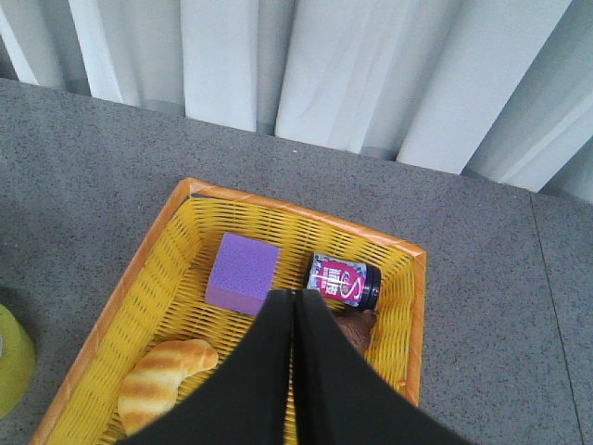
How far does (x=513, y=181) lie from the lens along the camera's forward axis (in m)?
0.668

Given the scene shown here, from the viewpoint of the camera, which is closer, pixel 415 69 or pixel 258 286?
pixel 258 286

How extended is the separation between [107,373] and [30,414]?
84mm

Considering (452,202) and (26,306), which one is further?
(452,202)

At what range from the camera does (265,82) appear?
612 millimetres

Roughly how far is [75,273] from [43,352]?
8.5 cm

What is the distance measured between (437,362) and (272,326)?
0.466m

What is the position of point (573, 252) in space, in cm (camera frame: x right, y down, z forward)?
(37.8, 5.5, 62.2)

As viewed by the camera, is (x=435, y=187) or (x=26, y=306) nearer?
(x=26, y=306)

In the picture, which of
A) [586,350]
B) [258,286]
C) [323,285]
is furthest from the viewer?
[586,350]

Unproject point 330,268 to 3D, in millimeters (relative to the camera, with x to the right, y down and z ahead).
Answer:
(40, 61, 488)

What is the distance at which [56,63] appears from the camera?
0.642 m

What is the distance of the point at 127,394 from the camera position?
39.6cm

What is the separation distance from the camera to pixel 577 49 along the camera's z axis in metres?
0.502

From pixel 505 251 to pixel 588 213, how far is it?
17.1 cm

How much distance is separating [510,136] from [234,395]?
63.9 centimetres

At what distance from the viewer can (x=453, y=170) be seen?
66.2cm

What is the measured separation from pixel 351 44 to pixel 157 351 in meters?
0.382

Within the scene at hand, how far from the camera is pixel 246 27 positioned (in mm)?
519

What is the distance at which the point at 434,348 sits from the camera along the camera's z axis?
0.512 m

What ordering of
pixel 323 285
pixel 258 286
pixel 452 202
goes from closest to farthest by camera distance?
pixel 258 286 < pixel 323 285 < pixel 452 202

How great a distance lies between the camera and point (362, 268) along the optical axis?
19.49 inches

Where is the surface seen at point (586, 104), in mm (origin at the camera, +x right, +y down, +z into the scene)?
(339, -124, 531)
